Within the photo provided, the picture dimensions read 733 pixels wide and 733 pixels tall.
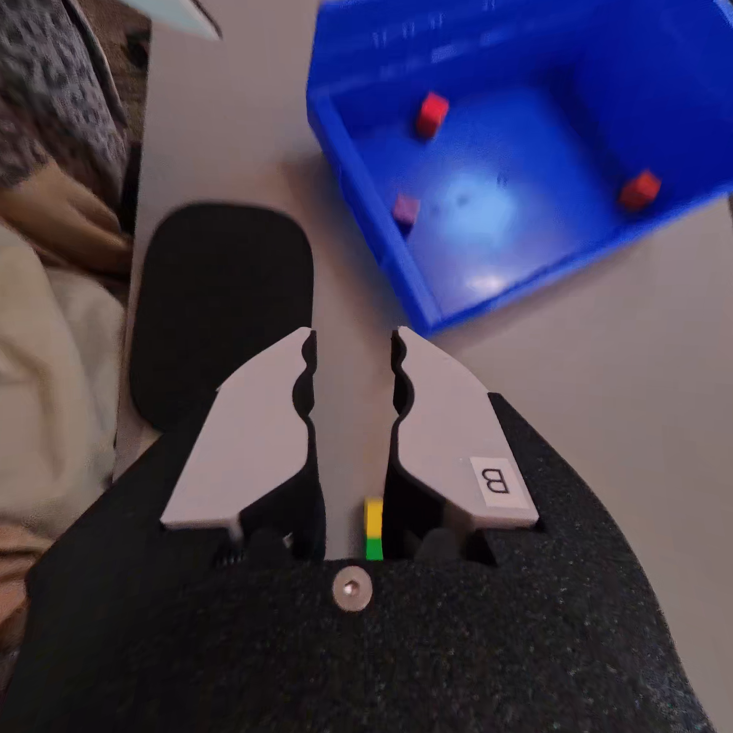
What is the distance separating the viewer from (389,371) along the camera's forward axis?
28.1 cm

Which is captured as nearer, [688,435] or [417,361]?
[417,361]

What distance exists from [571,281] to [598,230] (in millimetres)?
60

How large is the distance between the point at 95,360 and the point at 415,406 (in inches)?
10.63

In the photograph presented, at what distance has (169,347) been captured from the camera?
24.3cm

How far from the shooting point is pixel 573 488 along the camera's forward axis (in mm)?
71

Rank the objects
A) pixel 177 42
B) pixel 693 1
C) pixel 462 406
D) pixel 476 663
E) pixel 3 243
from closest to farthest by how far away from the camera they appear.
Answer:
pixel 476 663 → pixel 462 406 → pixel 3 243 → pixel 693 1 → pixel 177 42

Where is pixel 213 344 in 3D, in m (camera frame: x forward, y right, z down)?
(0.248, -0.114, -0.017)

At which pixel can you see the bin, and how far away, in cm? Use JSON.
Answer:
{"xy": [523, 38], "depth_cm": 28.8}

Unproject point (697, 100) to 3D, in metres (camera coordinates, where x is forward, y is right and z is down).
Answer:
(0.271, 0.266, -0.215)

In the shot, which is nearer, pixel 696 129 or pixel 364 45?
pixel 364 45

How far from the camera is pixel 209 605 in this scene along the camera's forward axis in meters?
0.049

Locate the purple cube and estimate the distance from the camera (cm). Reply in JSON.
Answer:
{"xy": [406, 209], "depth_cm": 27.7}

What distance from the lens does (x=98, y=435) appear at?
0.227 meters

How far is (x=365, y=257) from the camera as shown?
0.956 ft

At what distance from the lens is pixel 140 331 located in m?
0.241

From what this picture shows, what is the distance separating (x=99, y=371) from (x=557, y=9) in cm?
47.2

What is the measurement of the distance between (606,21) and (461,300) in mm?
286

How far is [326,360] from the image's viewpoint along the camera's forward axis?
10.84 inches
